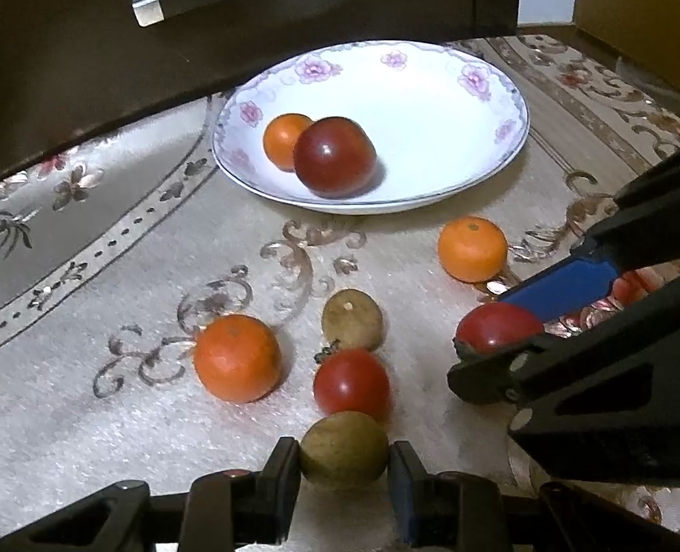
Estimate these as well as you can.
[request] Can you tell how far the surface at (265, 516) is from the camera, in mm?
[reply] About 94 millimeters.
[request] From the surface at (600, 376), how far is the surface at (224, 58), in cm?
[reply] About 34.0 centimeters.
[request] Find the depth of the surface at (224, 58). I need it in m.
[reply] About 0.338 meters.
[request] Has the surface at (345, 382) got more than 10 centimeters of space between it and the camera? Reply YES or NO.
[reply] YES.
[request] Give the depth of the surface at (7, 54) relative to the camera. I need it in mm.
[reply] About 262 millimeters.
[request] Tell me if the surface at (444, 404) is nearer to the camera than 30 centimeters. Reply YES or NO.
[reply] YES.
